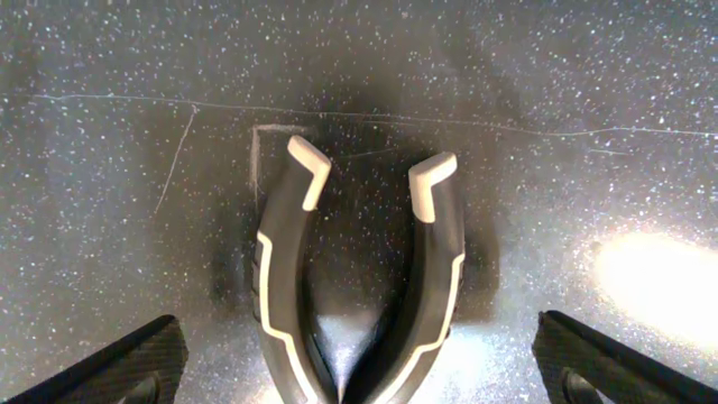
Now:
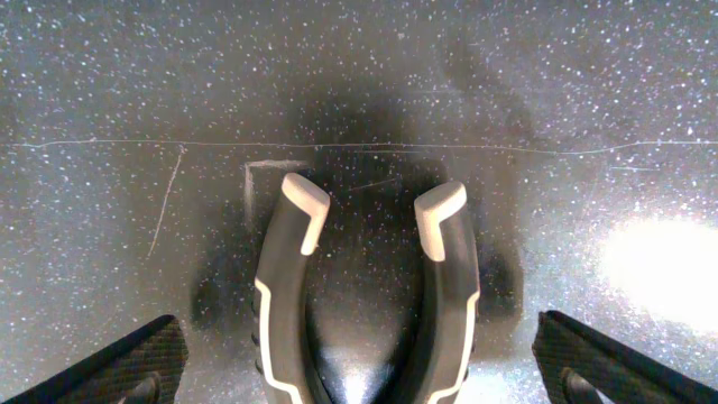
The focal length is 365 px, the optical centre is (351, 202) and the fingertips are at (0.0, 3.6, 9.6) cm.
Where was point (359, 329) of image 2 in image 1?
[351, 290]
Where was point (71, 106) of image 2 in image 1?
[91, 61]
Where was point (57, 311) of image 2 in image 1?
[66, 258]
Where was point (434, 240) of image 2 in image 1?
[425, 203]
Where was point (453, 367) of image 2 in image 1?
[438, 321]
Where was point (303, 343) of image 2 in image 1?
[299, 298]
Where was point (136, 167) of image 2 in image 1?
[150, 124]
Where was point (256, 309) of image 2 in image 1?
[257, 260]
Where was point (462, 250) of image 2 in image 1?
[451, 214]
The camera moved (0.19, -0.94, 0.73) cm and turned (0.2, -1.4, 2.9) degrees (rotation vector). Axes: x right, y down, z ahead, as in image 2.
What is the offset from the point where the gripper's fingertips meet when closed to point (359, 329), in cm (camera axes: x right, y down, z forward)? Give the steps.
In image 1: (351, 290)
Lens distortion: small
With the camera's turn undone = (351, 290) rotated by (-0.2, 1.4, -2.9) degrees = (364, 291)
Shift in y = 291 - 329 = -38 px
Pixels from centre = 291 - 202 = 89 px
Depth = (focal length · move down - pixels from centre · move ahead) / shift = (365 · (-0.94) - 89 · 0.73) / (-38) = (-343.1 - 64.97) / (-38) = -408.07 / (-38) = 10.7 cm
Right of the camera = (x - centre x) · depth / focal length = (359 - 351) · 10.7 / 365 = 0.2 cm
Down from the camera = (y - centre y) · depth / focal length = (329 - 202) · 10.7 / 365 = 3.7 cm
From the fingertips = (right, down, depth) - fingertips = (0.2, 3.7, 10.7) - (0.0, 3.6, 9.6) = (0.2, 0.1, 1.1) cm
Between the fingers? maybe
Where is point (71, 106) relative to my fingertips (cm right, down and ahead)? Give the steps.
In image 1: (91, 61)
Lens distortion: small
With the camera's turn undone = (91, 61) rotated by (-0.2, 1.4, -2.9) degrees = (98, 78)
Shift in y = 78 - 106 = -28 px
Pixels from centre = 78 - 202 = -124 px
Depth = (focal length · move down - pixels from centre · move ahead) / shift = (365 · (-0.94) - (-124) · 0.73) / (-28) = (-343.1 - (-90.52)) / (-28) = -252.58 / (-28) = 9.0 cm
Right of the camera = (x - centre x) · depth / focal length = (71 - 351) · 9.0 / 365 = -6.9 cm
Down from the camera = (y - centre y) · depth / focal length = (106 - 202) · 9.0 / 365 = -2.4 cm
From the fingertips = (right, down, depth) - fingertips = (-6.9, -2.4, 9.0) - (0.0, 3.6, 9.6) = (-6.9, -6.0, -0.6) cm
Between the fingers? no
